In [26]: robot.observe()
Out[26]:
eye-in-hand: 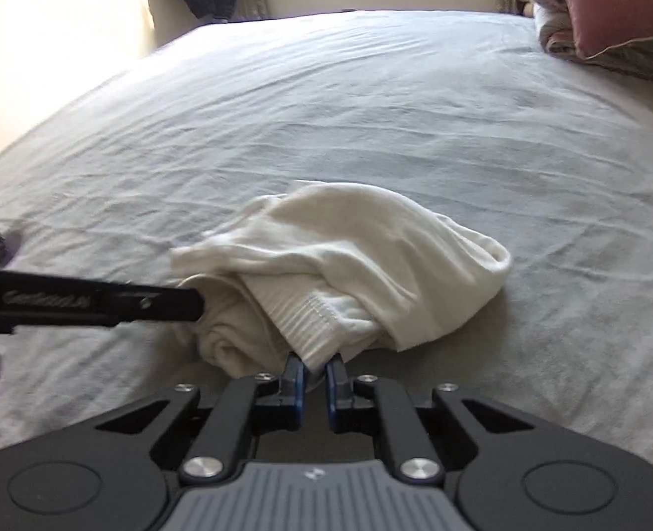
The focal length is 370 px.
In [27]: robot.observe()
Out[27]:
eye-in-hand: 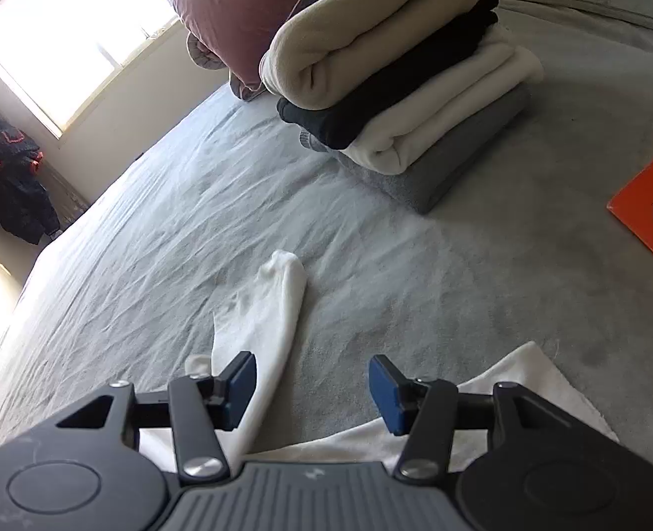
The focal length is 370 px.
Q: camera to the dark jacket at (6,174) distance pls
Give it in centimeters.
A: Around 179.2 centimeters
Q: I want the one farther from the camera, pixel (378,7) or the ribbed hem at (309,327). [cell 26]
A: Pixel (378,7)
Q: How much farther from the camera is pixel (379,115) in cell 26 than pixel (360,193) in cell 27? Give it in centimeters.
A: 9.9 centimeters
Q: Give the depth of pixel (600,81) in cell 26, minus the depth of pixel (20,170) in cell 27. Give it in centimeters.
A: -139.4 centimeters
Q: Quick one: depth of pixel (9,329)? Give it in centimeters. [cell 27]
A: Around 115.4 centimeters
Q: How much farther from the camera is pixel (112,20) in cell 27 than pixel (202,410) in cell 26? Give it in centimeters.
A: 178.9 centimeters
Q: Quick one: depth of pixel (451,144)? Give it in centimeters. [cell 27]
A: Around 25.4 centimeters
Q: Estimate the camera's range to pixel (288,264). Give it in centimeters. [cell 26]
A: Around 15.1 centimeters
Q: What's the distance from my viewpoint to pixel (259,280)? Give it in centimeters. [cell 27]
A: Around 32.6 centimeters
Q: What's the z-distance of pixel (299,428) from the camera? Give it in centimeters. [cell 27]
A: Around 20.6 centimeters
